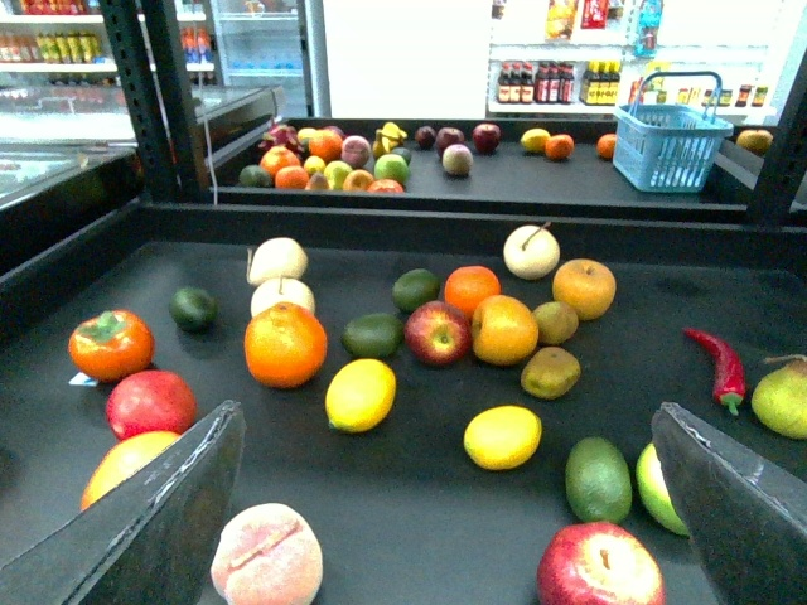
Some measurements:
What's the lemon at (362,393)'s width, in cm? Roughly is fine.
8 centimeters
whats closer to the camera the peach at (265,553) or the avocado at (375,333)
The peach
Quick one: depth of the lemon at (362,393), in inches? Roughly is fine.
22 inches
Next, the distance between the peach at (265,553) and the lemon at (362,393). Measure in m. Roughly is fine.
0.23 meters
